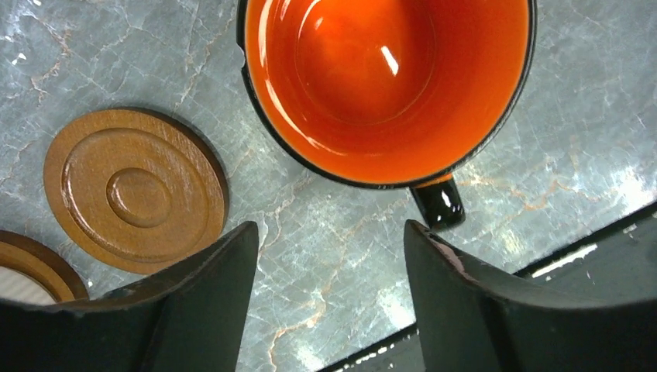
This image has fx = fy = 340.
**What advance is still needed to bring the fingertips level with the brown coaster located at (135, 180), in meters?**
0.053 meters

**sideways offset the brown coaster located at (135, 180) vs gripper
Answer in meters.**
Left: 0.119 meters

